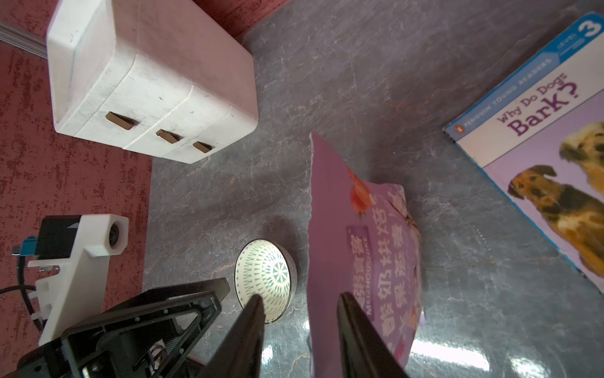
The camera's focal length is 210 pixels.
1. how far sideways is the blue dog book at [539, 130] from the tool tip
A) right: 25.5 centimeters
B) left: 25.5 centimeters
A) right: 25.5 centimeters
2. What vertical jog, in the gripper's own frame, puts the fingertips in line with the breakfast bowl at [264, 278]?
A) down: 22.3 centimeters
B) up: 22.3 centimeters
A) down: 22.3 centimeters
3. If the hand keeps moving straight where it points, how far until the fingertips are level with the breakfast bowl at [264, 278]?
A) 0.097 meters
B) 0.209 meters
B) 0.209 meters
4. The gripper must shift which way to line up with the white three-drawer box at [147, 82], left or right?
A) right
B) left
B) left
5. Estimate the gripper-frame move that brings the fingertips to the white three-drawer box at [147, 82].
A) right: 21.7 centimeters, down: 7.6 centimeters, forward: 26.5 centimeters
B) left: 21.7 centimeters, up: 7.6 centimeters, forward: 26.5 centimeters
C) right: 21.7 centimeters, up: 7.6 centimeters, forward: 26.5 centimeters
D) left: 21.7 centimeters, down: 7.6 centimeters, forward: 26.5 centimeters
B) left: 21.7 centimeters, up: 7.6 centimeters, forward: 26.5 centimeters
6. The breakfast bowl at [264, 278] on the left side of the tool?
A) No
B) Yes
B) Yes
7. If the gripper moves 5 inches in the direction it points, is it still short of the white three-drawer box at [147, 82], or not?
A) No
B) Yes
B) Yes
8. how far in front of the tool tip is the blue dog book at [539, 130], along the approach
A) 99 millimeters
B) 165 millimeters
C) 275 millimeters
B) 165 millimeters
